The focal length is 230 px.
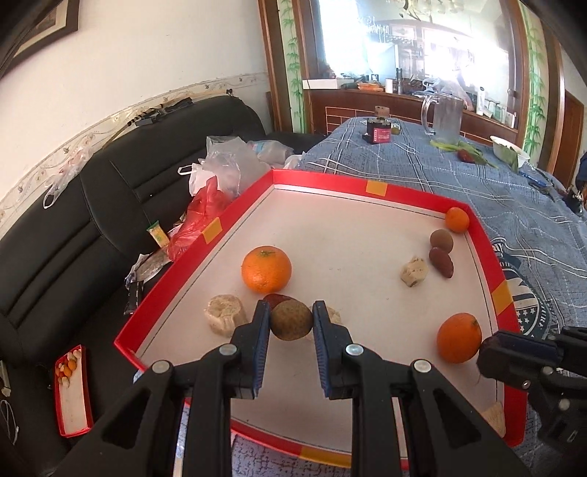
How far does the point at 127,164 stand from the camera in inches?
26.19

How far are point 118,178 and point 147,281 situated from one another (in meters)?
0.414

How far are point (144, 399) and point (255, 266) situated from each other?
0.106 m

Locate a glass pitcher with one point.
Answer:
(445, 117)

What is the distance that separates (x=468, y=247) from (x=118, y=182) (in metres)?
0.984

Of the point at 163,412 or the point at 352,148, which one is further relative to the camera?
the point at 352,148

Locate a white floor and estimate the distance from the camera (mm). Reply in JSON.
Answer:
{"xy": [354, 238], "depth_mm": 205}

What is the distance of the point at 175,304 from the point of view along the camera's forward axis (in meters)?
0.152

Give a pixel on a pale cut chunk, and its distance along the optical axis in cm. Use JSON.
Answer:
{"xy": [223, 313], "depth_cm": 12.9}

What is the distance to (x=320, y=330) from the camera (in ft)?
0.293

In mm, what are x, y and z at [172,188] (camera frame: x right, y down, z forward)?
(-488, -248, 819)

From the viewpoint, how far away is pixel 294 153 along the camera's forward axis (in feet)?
3.323

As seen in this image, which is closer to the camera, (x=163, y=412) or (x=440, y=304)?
(x=163, y=412)

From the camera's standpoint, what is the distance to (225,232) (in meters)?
0.206

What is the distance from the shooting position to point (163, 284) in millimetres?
140

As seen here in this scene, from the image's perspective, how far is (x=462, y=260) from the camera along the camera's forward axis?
0.175 metres

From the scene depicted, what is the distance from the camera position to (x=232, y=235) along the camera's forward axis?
213mm

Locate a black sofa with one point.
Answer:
[73, 220]

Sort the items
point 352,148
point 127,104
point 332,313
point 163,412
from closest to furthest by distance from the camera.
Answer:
point 163,412
point 332,313
point 352,148
point 127,104

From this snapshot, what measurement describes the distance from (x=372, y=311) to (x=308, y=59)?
1387 millimetres

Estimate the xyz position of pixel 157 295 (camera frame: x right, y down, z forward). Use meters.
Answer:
(-0.093, 0.033, 0.135)

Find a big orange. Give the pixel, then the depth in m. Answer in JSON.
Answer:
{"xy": [266, 269], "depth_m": 0.144}
